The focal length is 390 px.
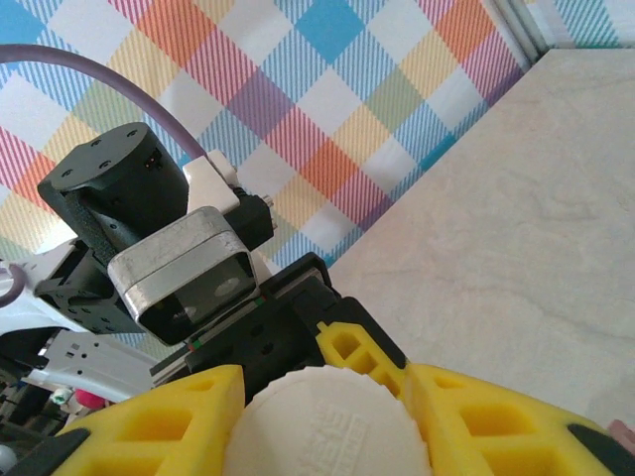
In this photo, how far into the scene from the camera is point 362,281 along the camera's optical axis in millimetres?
668

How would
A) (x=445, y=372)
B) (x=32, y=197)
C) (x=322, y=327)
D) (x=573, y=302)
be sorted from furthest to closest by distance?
(x=32, y=197) > (x=573, y=302) > (x=322, y=327) > (x=445, y=372)

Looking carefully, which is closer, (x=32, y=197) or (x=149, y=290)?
(x=149, y=290)

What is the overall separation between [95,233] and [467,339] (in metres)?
0.406

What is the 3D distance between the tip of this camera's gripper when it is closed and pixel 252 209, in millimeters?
74

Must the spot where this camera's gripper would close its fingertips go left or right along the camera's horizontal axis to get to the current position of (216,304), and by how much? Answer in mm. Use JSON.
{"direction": "left", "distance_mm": 38}

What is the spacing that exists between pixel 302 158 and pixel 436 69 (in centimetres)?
29.4

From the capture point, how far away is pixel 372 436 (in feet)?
0.245

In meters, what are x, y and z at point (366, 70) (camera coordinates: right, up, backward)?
(0.095, 0.299, -0.688)

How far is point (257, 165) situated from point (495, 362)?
50.4 cm

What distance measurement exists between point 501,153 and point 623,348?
13.81 inches

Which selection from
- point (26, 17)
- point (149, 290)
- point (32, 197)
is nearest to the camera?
point (149, 290)

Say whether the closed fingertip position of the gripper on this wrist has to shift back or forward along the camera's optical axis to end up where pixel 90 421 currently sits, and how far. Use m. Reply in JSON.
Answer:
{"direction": "back", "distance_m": 0.027}

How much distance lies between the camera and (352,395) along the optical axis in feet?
0.263

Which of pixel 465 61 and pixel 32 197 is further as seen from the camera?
pixel 465 61

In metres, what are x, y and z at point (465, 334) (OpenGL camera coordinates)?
(0.181, -0.113, -0.460)

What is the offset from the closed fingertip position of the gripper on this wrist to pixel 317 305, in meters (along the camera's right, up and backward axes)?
(0.001, 0.005, -0.081)

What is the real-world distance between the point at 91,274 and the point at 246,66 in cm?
49.2

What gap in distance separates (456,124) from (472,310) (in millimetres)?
441

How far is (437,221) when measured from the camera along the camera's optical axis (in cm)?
61.8

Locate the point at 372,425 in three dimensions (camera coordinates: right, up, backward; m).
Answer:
(0.012, -0.037, -0.076)

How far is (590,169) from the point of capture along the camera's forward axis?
0.470 meters

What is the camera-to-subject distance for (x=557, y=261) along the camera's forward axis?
16.94 inches

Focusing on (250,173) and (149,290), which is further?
(250,173)

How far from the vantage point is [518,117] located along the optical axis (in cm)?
62.3

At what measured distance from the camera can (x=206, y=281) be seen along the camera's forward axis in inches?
5.13

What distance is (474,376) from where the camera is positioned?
1.383 feet
